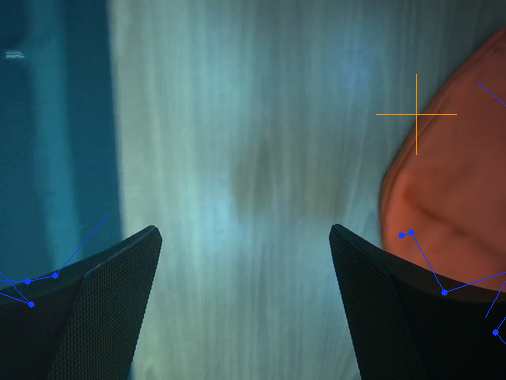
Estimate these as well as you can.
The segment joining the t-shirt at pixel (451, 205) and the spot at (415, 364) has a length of 0.16 m.
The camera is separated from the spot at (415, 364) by 0.07 m.
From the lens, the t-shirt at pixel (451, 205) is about 0.20 m away.
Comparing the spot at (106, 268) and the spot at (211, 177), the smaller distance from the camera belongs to the spot at (106, 268).
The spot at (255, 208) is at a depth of 0.22 m.
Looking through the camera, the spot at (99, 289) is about 0.09 m away.
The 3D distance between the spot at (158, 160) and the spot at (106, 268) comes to 0.14 m.
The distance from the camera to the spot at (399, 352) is 0.08 m.
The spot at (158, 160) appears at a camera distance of 0.23 m.
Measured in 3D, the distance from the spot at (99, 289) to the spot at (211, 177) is 0.14 m.
